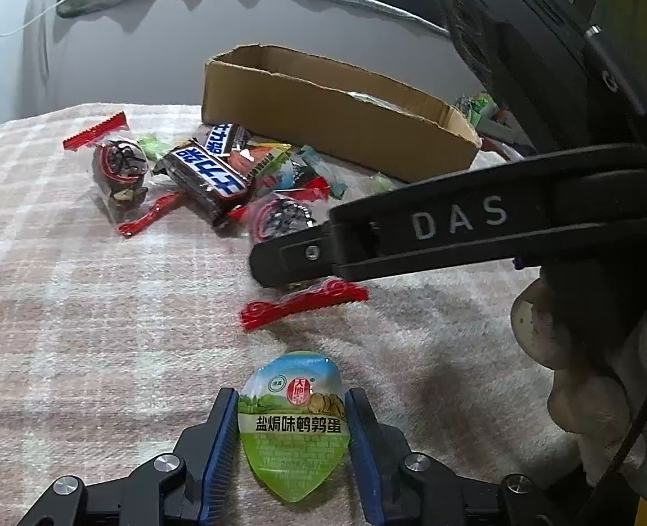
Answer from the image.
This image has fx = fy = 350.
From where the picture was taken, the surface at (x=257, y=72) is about 25.7 cm away.
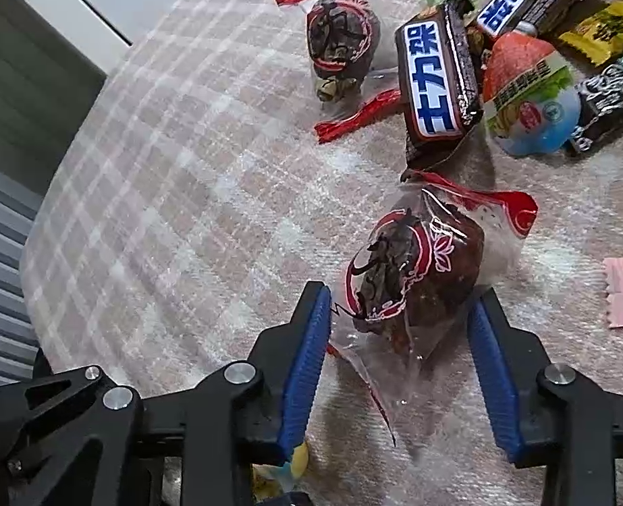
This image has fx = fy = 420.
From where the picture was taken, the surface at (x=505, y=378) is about 7.5 cm away.
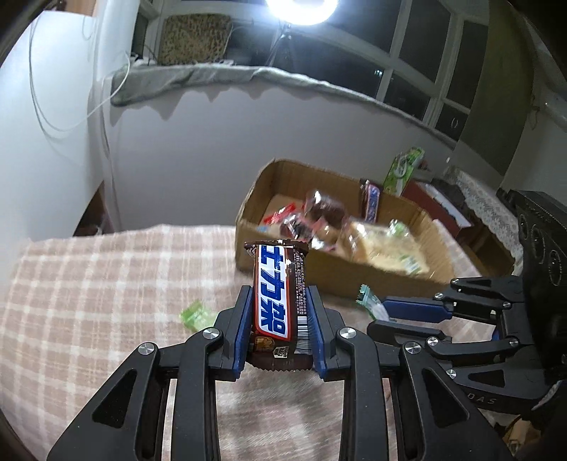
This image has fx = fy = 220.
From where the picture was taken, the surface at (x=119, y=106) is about 39.3 cm away.
